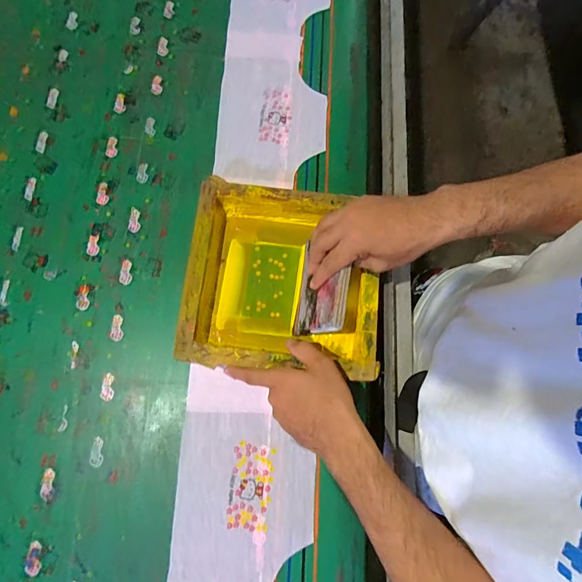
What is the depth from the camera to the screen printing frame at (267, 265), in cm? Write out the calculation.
Edge pixels: (184, 278), (379, 278)
Physical size parallel to the image plane: about 26.5 cm
Size in the image = 379 - 184 = 195 px
Focal length: about 380 px
Distance = focal length * physical size / size in the image = 380 * 26.5 / 195 = 51.6 cm
